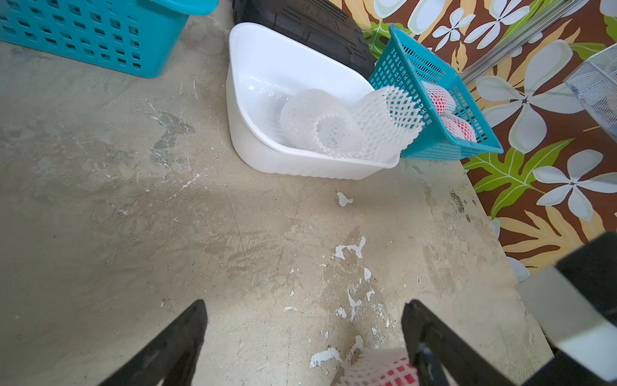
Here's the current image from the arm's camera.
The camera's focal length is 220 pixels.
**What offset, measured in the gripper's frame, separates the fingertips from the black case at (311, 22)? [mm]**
Estimate: 7 mm to the right, 153 mm up and 334 mm forward.

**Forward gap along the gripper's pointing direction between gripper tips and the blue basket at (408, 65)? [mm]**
Around 377 mm forward.

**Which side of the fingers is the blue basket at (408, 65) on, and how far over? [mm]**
Probably 181 mm to the right.

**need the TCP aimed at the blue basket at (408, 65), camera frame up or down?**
Up.

